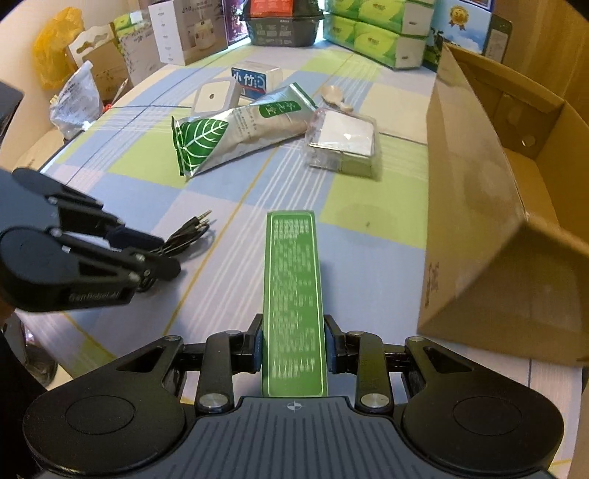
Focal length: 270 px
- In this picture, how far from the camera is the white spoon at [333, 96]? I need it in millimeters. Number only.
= 356
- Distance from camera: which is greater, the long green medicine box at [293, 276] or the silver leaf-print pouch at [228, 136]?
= silver leaf-print pouch
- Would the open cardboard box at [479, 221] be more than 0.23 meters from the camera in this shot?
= no
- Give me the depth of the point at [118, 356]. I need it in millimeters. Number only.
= 174
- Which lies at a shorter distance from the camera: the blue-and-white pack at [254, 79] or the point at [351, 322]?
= point at [351, 322]
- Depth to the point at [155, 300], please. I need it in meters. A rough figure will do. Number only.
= 0.20
